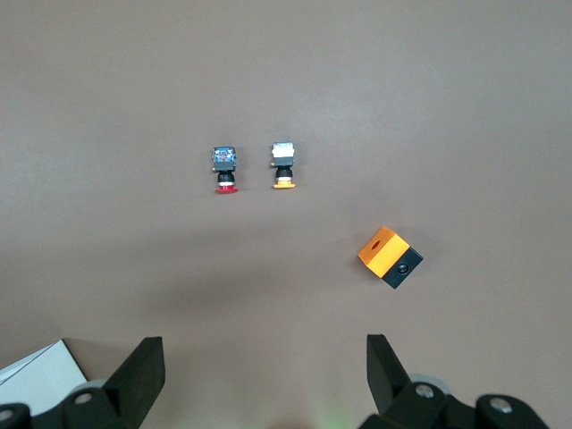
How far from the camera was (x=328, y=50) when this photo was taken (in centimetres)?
58.5

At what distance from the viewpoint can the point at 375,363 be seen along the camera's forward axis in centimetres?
14.1

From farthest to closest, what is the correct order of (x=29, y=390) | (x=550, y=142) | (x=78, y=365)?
1. (x=78, y=365)
2. (x=550, y=142)
3. (x=29, y=390)

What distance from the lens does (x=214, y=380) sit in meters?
0.676

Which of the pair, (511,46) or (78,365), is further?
(78,365)

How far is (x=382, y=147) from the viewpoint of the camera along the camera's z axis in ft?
2.002

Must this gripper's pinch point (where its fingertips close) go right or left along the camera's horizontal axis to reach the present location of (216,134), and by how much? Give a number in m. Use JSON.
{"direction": "left", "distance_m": 0.114}

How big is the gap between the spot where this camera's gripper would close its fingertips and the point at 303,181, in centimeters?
47.2

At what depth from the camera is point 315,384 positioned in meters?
0.679

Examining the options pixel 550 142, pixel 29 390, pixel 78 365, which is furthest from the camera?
pixel 78 365

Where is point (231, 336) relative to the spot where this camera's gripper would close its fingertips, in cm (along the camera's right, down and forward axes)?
(-9.9, 17.2, 49.9)

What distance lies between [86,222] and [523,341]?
0.860 m

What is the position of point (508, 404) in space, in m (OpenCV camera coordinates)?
(0.060, 0.052, 0.094)

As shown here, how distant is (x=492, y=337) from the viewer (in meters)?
0.664

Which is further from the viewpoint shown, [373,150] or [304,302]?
[304,302]

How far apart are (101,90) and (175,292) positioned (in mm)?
382

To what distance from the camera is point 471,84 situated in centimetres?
59.5

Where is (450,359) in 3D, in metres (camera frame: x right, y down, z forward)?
(0.318, 0.282, 0.671)

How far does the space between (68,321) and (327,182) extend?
557mm

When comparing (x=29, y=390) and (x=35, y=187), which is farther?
(x=35, y=187)

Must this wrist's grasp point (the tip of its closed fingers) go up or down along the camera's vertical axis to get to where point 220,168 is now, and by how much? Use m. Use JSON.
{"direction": "up", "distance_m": 0.140}

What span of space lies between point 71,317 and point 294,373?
1.446 feet

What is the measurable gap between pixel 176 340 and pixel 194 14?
0.588m

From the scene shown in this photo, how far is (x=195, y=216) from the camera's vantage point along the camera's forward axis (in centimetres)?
62.7

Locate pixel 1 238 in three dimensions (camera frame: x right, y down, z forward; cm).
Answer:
(-52.9, 4.1, 63.2)

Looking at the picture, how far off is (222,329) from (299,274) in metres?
0.182

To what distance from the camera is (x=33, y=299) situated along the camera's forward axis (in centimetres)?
64.9
